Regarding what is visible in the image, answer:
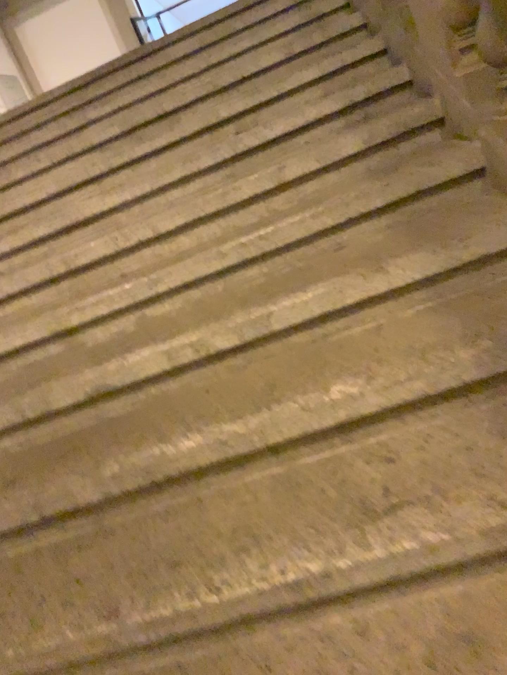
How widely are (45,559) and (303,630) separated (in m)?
0.69

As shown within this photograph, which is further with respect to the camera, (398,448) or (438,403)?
(438,403)

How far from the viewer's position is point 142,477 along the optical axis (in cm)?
143

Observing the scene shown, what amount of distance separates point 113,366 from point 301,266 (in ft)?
2.18

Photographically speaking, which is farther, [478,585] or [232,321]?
[232,321]

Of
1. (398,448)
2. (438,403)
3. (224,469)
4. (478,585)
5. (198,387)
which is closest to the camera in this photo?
(478,585)

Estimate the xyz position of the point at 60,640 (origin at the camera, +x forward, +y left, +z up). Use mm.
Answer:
(1179, 400, -650)

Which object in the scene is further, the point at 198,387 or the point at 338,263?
the point at 338,263

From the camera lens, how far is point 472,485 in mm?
1079

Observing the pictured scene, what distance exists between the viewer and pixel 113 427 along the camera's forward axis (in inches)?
63.4

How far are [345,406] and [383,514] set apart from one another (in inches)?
11.1

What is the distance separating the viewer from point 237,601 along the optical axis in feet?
3.65

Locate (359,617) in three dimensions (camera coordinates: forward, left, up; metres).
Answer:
(1.08, -0.20, -0.55)

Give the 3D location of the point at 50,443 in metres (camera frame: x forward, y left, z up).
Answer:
(1.66, 0.59, -0.33)

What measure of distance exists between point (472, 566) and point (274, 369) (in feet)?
2.21

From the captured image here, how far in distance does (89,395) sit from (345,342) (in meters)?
0.81

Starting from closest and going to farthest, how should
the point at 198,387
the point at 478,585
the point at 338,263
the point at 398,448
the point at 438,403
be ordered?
the point at 478,585 < the point at 398,448 < the point at 438,403 < the point at 198,387 < the point at 338,263

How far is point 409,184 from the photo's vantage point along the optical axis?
71.3 inches

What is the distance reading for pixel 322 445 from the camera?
1.40 metres

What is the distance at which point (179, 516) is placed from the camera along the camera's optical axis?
1354mm

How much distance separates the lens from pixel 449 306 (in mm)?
1470

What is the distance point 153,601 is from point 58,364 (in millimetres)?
932

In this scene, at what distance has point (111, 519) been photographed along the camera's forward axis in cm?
146
